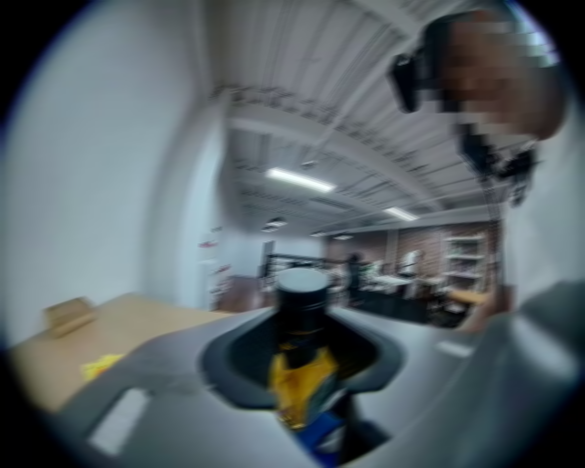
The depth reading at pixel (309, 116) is 1.57 m.
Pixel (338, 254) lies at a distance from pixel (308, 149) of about 4.27 m.
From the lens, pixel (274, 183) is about 3.27 m away.
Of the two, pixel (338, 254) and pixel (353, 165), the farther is pixel (338, 254).
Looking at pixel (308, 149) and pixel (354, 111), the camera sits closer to pixel (354, 111).
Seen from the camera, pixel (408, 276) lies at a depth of 2.67 m.
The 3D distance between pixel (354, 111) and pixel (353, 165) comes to 1.24 m.
